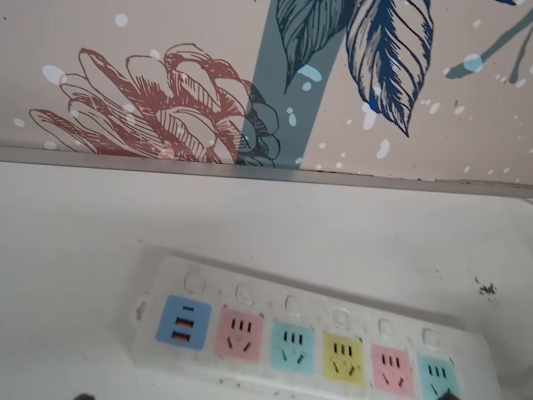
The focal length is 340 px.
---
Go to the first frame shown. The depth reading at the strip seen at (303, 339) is 27 cm.
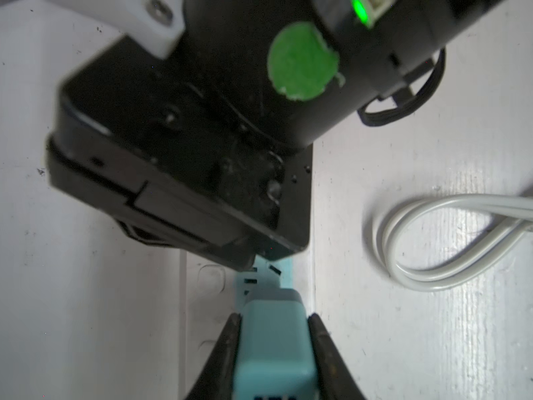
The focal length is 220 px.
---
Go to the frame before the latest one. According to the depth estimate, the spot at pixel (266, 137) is 42 cm from the camera.
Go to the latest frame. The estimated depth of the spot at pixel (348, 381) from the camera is 6 cm.
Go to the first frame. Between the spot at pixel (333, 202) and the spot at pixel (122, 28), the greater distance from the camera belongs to the spot at pixel (333, 202).
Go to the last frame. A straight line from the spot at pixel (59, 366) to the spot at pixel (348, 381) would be 25 cm long.
